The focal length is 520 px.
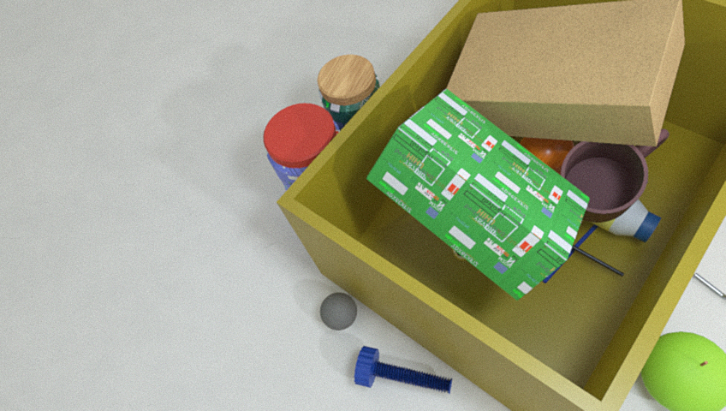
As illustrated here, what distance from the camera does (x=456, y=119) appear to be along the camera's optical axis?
442 millimetres

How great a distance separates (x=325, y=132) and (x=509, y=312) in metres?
0.266

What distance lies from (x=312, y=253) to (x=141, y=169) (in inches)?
13.12

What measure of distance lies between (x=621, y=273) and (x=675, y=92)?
0.727 feet

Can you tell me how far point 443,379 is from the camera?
499 millimetres

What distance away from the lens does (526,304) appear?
21.23 inches

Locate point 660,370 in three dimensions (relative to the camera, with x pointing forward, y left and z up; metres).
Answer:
(0.442, -0.255, -0.141)

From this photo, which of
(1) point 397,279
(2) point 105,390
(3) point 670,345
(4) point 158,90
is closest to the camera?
(1) point 397,279

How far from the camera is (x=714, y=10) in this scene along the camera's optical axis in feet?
1.586

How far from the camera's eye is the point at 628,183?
0.518 meters

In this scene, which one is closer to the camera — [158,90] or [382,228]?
[382,228]

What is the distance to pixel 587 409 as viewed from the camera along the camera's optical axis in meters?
0.334

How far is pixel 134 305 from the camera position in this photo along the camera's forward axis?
61.8cm

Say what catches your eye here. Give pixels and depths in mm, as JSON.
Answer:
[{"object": "bolt", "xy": [394, 372], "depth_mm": 507}, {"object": "mug", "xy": [609, 175], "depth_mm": 525}, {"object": "ball", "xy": [338, 311], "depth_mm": 532}, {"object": "box", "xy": [481, 193], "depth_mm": 388}]

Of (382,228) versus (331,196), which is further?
(382,228)

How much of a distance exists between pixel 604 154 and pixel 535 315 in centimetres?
17.7

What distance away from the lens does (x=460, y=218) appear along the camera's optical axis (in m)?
0.408

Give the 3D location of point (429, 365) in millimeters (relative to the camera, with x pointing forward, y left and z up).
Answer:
(528, -68, -163)
